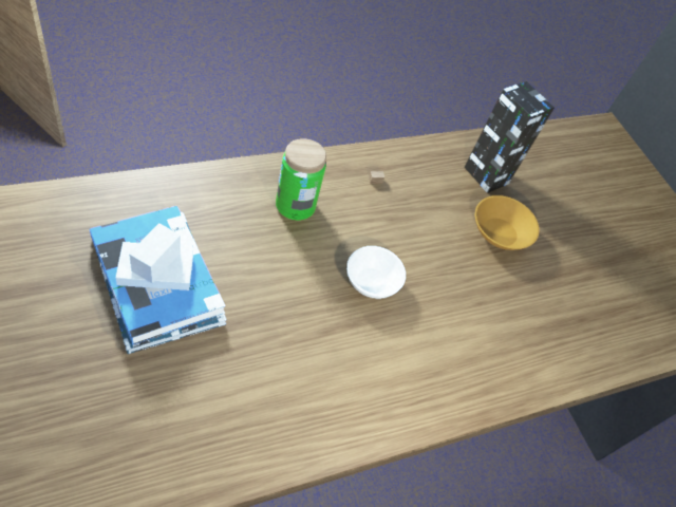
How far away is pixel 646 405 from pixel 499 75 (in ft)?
5.308

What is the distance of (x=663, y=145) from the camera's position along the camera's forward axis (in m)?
1.381

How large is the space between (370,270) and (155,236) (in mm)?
365

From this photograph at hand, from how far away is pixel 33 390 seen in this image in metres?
0.879

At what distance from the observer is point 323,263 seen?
1.094m

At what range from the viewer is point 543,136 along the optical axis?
1.402 meters

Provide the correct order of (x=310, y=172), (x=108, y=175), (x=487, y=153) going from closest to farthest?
(x=310, y=172)
(x=108, y=175)
(x=487, y=153)

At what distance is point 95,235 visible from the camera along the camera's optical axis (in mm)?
1000

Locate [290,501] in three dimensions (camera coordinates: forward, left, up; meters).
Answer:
(1.549, 0.114, -0.602)

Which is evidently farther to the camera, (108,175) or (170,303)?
(108,175)

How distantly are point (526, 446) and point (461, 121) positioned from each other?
1.280 m

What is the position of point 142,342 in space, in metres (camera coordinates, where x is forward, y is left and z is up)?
(0.934, 0.287, -0.131)

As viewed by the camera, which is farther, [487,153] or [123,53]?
[123,53]

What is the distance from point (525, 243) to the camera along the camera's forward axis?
1181mm

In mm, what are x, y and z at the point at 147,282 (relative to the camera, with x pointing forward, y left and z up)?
(952, 285, -43)

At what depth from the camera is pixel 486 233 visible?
47.18 inches

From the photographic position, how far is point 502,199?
1218mm

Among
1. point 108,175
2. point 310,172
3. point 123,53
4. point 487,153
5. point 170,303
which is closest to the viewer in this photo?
point 170,303

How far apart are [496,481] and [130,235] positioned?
1180 mm

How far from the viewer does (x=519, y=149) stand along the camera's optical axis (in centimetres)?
118.5

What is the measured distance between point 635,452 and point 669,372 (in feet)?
2.724

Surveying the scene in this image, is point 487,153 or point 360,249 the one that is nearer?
point 360,249

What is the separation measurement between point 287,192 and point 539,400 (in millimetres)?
532
